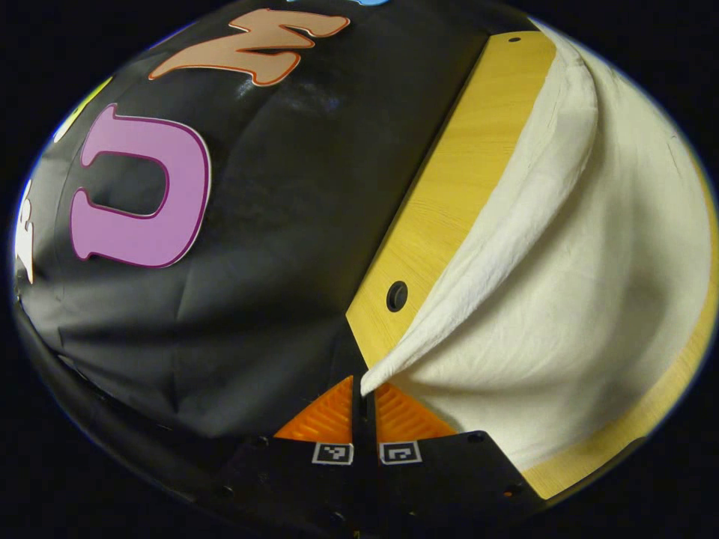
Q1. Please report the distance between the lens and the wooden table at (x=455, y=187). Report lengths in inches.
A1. 13.1 in

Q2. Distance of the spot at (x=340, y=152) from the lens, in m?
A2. 0.341 m

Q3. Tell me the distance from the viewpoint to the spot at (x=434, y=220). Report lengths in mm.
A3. 358 mm

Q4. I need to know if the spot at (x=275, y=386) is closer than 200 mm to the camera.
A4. no

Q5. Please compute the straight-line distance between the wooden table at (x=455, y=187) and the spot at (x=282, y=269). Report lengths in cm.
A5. 31.9 cm

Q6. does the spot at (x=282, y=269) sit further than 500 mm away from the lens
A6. no

